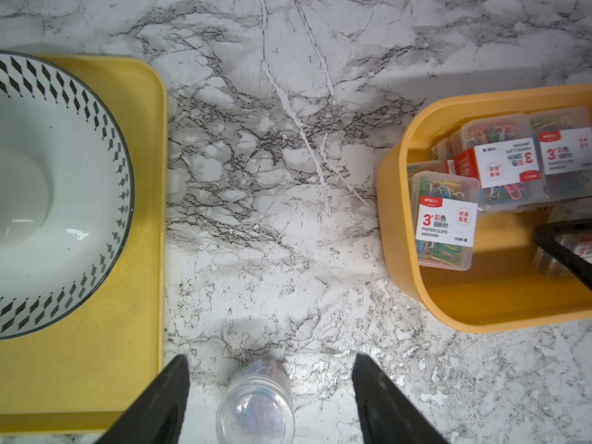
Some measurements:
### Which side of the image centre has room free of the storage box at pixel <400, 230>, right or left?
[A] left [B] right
[A] left

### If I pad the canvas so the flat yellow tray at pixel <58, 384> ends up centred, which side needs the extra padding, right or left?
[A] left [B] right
[A] left

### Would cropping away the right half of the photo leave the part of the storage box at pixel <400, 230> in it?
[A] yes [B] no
[B] no

